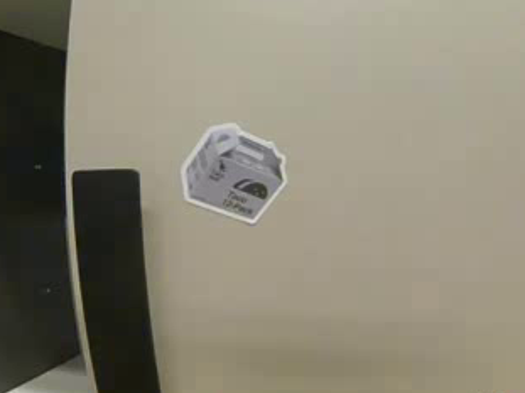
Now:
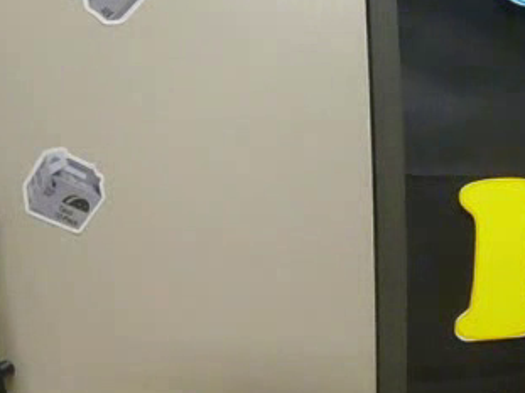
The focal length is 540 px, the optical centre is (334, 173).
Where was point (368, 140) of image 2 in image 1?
out of view
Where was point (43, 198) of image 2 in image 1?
[207, 182]
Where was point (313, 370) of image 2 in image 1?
[500, 355]
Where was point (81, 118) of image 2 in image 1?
[253, 89]
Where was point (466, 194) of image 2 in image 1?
out of view
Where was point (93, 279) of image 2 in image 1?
[266, 266]
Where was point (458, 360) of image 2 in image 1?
out of view
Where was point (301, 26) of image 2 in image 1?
out of view
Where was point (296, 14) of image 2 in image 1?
out of view
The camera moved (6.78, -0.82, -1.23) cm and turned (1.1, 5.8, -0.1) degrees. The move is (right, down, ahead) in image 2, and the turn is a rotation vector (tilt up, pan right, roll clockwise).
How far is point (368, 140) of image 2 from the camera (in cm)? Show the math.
Match in image 1: out of view, so can't triangulate
Depth ≈ 26.8 cm
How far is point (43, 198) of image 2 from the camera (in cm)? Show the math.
Match in image 1: (207, 182)
Lens distortion: too large to triangulate
Depth ≈ 25.6 cm
